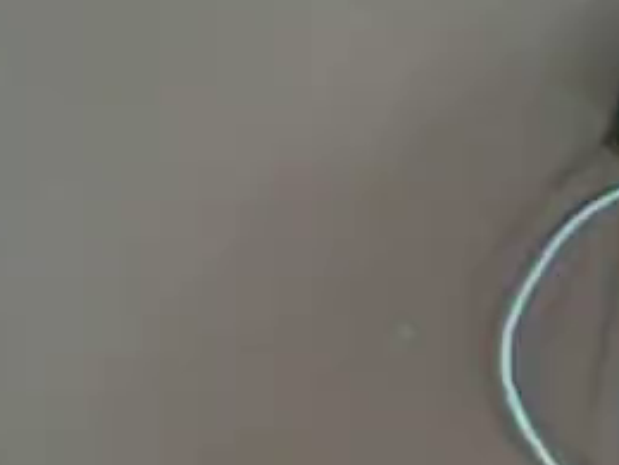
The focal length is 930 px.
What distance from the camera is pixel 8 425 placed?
1.228ft

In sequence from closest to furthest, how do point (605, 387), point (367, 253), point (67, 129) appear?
point (67, 129), point (367, 253), point (605, 387)

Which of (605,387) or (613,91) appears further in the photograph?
(605,387)

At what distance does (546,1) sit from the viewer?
0.369 m

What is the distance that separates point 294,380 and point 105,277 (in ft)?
0.279

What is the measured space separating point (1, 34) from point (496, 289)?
210 millimetres

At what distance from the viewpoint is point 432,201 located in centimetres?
37.8

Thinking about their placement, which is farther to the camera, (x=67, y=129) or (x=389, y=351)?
(x=389, y=351)

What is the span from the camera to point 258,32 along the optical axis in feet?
1.174

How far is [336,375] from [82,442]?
0.349ft

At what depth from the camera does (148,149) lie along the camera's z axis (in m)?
0.361

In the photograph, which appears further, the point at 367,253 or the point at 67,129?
the point at 367,253

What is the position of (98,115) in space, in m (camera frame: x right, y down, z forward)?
(-0.075, -0.041, 0.357)

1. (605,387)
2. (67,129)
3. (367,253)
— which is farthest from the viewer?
(605,387)

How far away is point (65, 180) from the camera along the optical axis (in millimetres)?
360

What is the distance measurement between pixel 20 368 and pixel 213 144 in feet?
0.376

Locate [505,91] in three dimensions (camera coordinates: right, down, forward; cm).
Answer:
(7.9, -5.6, 37.3)

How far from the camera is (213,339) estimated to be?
378mm

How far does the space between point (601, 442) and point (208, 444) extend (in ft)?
0.588

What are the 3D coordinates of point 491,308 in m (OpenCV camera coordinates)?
(0.078, 0.033, 0.391)

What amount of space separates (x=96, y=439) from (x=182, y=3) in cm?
17.2

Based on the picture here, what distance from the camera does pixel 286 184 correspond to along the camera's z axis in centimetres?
37.0

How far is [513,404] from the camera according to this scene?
0.397m
